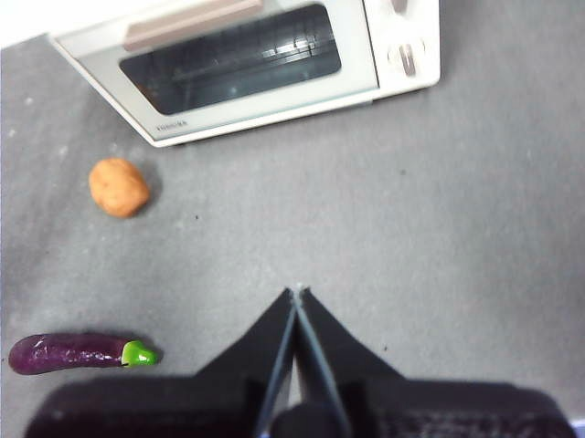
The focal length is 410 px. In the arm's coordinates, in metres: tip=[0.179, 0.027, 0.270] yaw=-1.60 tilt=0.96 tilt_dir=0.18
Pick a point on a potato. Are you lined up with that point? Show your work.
Potato: pixel (119, 189)
Going straight down, the gripper lands at: (381, 407)
Error right in the image ≈ -0.276 m
Error up in the image ≈ 0.234 m
Image right, in the arm's axes = (cos(yaw), sin(yaw)) = (cos(-1.60), sin(-1.60)) = (-0.029, -1.000)
Image up, in the arm's axes = (-sin(yaw), cos(yaw)) = (1.000, -0.029)
Move = error right × image right + error up × image up = -0.276 × (-0.029, -1.000) + 0.234 × (1.000, -0.029) = (0.242, 0.269) m
Target = tip + move = (0.179, 0.027) + (0.242, 0.269) = (0.421, 0.296) m
Distance to move = √(0.242² + 0.269²) = 0.362 m
Lined up (within 0.02 m)? 0.362 ≥ 0.02, so no
